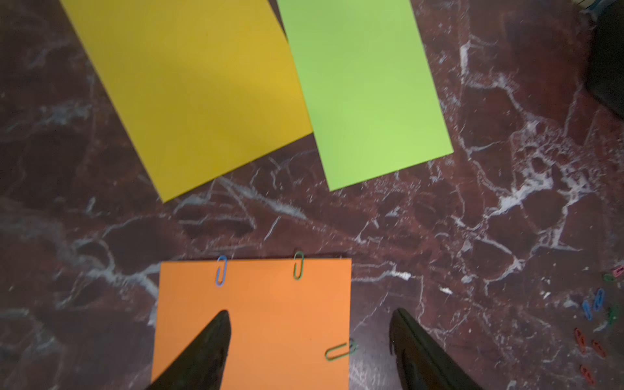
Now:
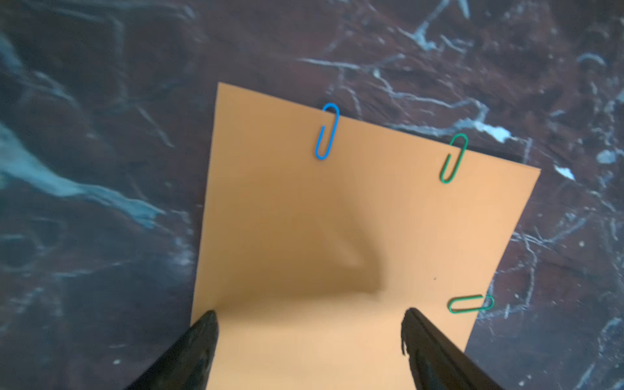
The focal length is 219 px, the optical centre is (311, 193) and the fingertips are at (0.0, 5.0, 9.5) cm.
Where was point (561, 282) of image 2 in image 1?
[466, 357]
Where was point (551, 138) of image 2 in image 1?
[433, 274]
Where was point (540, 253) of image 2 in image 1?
[446, 340]
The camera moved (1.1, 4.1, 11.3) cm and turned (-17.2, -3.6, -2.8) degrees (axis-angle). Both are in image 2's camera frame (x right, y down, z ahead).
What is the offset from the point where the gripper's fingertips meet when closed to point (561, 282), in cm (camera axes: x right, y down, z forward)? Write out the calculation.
Same point in image 1: (466, 357)
Lens distortion: small
Corrected for the turn = (466, 357) rotated by (17.2, 3.6, 2.8) degrees = (455, 282)
Parallax in x = 455 - 561 = -106 px
Pixels from centre = 455 - 311 = 144 px
Depth = (focal length * move right - pixels from centre * move ahead) / parallax = (219 * 1.1 - 144 * 11.3) / (-106) = (240.9 - 1627.2) / (-106) = -1386.3 / (-106) = 13.1 cm
Right of the camera ≈ 15.0 cm
Down from the camera ≈ 5.0 cm
Offset = (right, down, depth) - fingertips = (15.0, 5.0, 13.1) - (0.0, 5.0, 9.5) = (15.0, 0.0, 3.6) cm
Between the fingers? no
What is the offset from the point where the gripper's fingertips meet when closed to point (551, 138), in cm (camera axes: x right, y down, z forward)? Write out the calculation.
Same point in image 1: (433, 274)
Lens distortion: small
Corrected for the turn = (433, 274) rotated by (17.2, 3.6, 2.8) degrees = (440, 212)
Parallax in x = 440 - 551 = -111 px
Pixels from centre = 440 - 311 = 129 px
Depth = (focal length * move right - pixels from centre * move ahead) / parallax = (219 * 1.1 - 129 * 11.3) / (-111) = (240.9 - 1457.7) / (-111) = -1216.8 / (-111) = 11.0 cm
Right of the camera ≈ 12.1 cm
Down from the camera ≈ -2.6 cm
Offset = (right, down, depth) - fingertips = (12.1, -2.6, 11.0) - (0.0, 5.0, 9.5) = (12.1, -7.6, 1.5) cm
Between the fingers? no
